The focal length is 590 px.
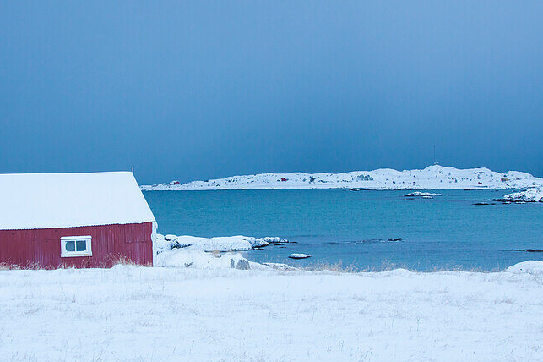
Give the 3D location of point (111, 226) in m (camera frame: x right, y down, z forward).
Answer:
(-7.38, 2.11, 26.53)

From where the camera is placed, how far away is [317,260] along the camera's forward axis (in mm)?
44389

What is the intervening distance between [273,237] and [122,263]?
35.7 metres

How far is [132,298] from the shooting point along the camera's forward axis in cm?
1690

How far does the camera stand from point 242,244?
5404cm

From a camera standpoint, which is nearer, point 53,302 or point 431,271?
point 53,302

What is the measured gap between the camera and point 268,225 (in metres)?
80.2

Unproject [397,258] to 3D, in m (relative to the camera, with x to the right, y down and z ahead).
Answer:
(9.22, 5.76, 44.93)

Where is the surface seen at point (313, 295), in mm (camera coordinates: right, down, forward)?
(1292, 3604, 18727)

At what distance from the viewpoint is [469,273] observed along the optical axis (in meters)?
26.5

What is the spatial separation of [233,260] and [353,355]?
66.0 ft

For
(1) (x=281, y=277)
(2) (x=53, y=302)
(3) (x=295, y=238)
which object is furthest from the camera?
(3) (x=295, y=238)

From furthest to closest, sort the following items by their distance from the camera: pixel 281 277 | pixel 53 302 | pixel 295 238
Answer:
pixel 295 238
pixel 281 277
pixel 53 302

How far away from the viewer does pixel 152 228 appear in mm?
27911

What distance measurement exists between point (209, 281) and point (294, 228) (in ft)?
175

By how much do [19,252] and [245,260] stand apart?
36.6 ft

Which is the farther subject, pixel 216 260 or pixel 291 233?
pixel 291 233

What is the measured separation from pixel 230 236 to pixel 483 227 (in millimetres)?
31596

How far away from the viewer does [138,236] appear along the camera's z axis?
89.6 feet

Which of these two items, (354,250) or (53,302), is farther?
(354,250)

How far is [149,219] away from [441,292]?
45.2 feet

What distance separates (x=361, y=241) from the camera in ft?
191

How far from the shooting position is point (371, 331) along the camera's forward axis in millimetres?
13119
